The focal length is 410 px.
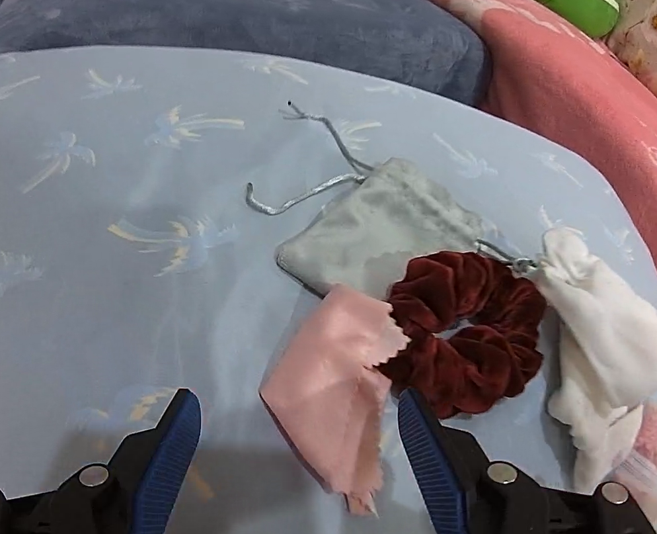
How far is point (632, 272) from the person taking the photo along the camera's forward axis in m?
0.265

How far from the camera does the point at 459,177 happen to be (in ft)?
0.824

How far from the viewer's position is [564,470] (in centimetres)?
15.1

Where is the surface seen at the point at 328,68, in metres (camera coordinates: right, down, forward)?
(0.002, -0.157, 0.295)

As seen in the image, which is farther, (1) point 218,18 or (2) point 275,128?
(1) point 218,18

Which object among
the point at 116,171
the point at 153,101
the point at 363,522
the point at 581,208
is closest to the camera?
the point at 363,522

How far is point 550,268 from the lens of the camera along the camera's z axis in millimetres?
177

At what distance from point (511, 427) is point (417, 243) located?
3.90 inches

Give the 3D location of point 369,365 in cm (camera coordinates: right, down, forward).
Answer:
(1.4, 3.3, 13.3)

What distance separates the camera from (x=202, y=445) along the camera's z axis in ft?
0.406

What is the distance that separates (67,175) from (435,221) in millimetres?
193

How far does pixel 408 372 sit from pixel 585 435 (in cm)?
9.6

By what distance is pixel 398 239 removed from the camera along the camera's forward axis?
0.195 metres

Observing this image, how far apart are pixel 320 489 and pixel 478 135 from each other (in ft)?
0.910

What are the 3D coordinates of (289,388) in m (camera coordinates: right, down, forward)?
(-0.013, 0.041, 0.134)

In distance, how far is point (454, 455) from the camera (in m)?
0.082

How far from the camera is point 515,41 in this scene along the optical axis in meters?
0.494

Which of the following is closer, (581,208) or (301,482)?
(301,482)

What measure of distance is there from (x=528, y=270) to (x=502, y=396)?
6.3 centimetres

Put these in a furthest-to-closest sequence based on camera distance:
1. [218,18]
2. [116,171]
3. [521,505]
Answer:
[218,18], [116,171], [521,505]

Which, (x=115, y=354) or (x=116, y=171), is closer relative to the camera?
(x=115, y=354)

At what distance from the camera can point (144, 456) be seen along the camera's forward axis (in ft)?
0.252

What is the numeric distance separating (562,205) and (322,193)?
0.200m
